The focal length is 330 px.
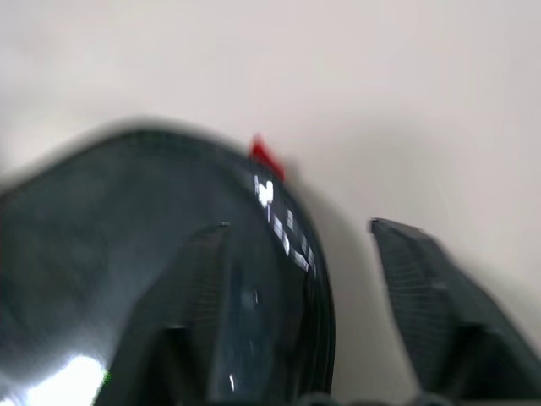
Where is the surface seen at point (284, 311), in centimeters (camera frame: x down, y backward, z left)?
(3.3, -10.1, -0.6)

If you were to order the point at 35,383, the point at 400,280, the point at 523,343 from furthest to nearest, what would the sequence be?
the point at 35,383
the point at 400,280
the point at 523,343

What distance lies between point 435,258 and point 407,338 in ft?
0.059

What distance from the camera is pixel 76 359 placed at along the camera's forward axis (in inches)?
4.03

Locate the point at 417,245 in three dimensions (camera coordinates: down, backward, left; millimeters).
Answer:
(10, -74, -33)

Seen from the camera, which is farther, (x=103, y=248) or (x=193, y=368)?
(x=103, y=248)

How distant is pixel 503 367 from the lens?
55 millimetres

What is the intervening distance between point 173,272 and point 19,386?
0.083 meters

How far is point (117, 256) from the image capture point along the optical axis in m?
0.115

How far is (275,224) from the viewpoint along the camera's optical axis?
0.113 m

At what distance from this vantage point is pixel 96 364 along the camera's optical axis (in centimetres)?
10.0

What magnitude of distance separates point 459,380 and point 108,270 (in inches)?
4.10

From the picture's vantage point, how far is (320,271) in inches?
4.37

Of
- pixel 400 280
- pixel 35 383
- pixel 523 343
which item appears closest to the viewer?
pixel 523 343

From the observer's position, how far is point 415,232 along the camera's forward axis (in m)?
0.082

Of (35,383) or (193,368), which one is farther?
(35,383)

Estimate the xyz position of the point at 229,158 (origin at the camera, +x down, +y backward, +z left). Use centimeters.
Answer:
(-1.6, -12.5, 1.4)

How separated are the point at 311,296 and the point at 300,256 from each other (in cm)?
1.3

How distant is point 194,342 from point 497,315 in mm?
54

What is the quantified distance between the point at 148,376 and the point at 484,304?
59 mm

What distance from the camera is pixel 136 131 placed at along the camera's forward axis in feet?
0.443

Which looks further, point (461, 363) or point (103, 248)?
point (103, 248)

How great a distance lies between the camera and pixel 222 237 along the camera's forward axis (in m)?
0.082
